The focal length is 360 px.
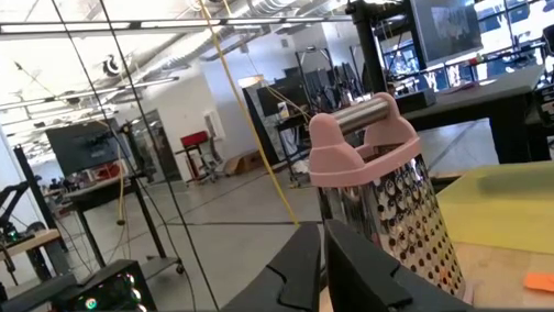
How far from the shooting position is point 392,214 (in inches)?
13.05

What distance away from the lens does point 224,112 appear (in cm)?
487.0

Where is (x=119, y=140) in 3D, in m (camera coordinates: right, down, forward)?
(-1.153, -0.114, 2.627)

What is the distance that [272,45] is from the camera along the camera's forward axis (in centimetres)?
488.6

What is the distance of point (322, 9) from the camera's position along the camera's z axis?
4652 millimetres

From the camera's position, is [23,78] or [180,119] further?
[180,119]

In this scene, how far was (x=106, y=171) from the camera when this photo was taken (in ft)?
9.076

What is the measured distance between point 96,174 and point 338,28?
11.116 feet

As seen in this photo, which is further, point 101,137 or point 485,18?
point 485,18

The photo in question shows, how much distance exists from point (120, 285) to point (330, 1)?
4149 mm

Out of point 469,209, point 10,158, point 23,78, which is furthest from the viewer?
point 23,78

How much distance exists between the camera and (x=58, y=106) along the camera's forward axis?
412.9 centimetres

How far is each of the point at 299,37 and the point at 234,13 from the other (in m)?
0.883

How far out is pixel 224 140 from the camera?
488.1 centimetres

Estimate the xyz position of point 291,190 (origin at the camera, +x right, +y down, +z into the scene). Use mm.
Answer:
(165, 386, 3926)

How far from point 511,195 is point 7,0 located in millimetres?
4456

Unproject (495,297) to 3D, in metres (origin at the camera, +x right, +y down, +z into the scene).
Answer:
(0.242, 0.156, 0.379)

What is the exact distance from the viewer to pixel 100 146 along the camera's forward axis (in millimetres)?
2806

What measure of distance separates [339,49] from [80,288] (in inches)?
158.39

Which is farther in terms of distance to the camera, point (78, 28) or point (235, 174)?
point (235, 174)

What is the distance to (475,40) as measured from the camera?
105.5cm

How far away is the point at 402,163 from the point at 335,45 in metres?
4.591

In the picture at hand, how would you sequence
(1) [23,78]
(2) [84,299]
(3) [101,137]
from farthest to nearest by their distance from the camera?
(1) [23,78] > (3) [101,137] > (2) [84,299]
